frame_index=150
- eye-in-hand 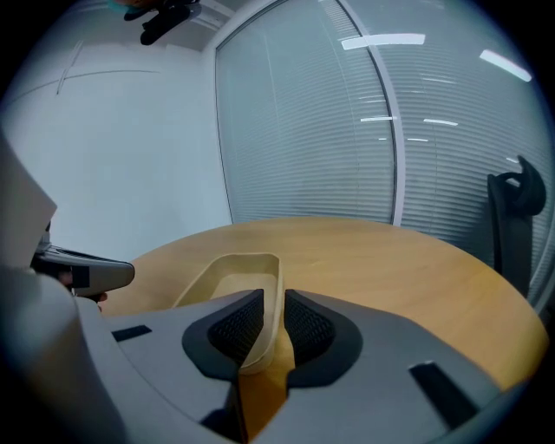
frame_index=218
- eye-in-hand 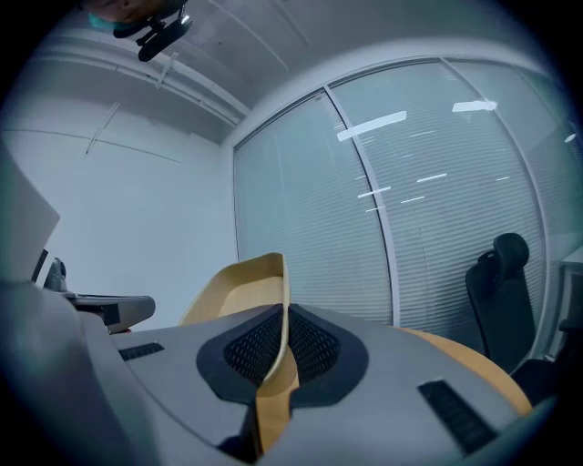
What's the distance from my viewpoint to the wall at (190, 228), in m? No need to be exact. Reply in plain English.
About 0.86m from the camera.
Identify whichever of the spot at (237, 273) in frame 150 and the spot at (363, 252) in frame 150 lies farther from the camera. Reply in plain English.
I'd go with the spot at (363, 252) in frame 150.
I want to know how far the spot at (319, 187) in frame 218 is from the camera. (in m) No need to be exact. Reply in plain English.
0.70m.
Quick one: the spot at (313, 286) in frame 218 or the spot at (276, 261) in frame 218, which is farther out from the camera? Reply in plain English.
I think the spot at (313, 286) in frame 218.
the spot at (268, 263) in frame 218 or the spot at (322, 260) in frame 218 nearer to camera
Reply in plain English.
The spot at (268, 263) in frame 218 is closest.
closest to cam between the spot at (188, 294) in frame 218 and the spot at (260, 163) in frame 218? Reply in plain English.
the spot at (188, 294) in frame 218
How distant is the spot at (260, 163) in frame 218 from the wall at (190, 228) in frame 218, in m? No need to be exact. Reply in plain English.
They're about 0.70m apart.
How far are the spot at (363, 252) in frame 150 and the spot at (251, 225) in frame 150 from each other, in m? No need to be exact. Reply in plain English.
I'd say 0.39m.
